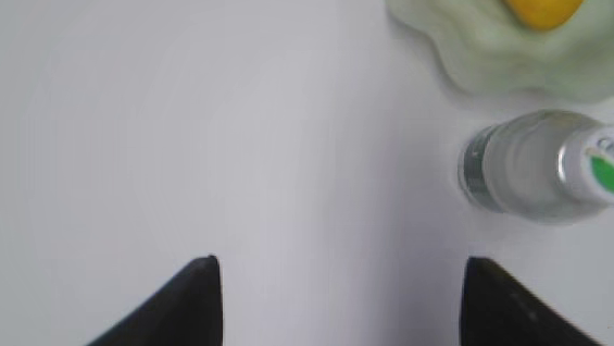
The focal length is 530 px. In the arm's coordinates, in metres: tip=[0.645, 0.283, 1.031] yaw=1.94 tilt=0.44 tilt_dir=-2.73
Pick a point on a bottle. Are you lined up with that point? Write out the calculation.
Bottle: pixel (547, 165)
Where the gripper would land: (341, 224)
Offset right in the picture ≈ 0.085 m
Offset up in the picture ≈ 0.035 m
Picture right, in the arm's axes = (cos(yaw), sin(yaw)) = (cos(1.94), sin(1.94)) = (-0.361, 0.933)
Picture up, in the arm's axes = (-sin(yaw), cos(yaw)) = (-0.933, -0.361)
Move = offset right × picture right + offset up × picture up = 0.085 × (-0.361, 0.933) + 0.035 × (-0.933, -0.361) = (-0.063, 0.067) m
Target = tip + move = (0.645, 0.283) + (-0.063, 0.067) = (0.582, 0.350) m
Distance to move = √((-0.063)² + 0.067²) = 0.092 m
Lined up (within 0.02 m)? 0.092 ≥ 0.02, so no
